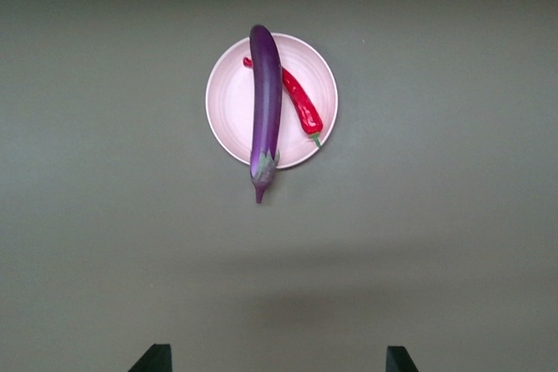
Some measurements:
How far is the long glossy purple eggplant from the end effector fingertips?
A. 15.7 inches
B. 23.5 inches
A
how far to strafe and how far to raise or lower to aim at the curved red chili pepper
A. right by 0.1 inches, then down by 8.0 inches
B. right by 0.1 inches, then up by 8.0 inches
B
